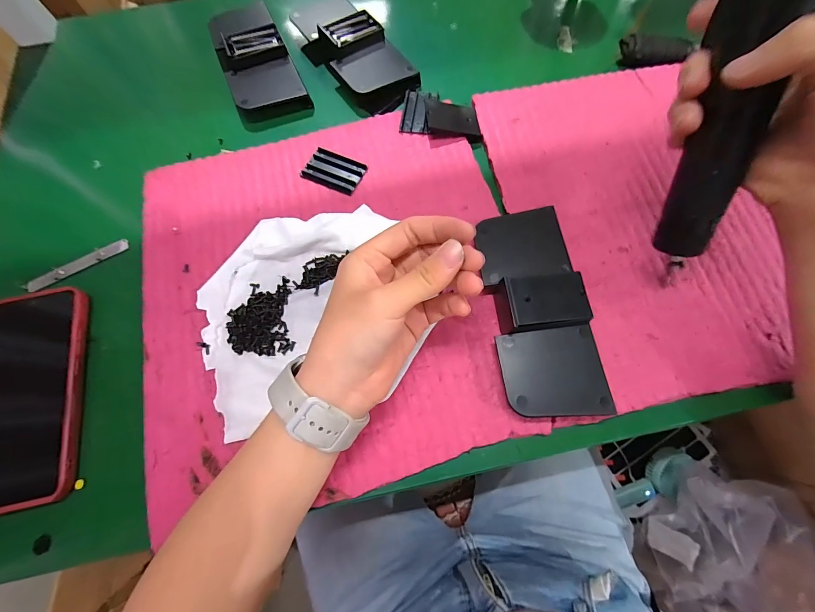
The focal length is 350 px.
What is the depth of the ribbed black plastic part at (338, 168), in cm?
32.8
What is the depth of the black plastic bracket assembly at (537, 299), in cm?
26.6
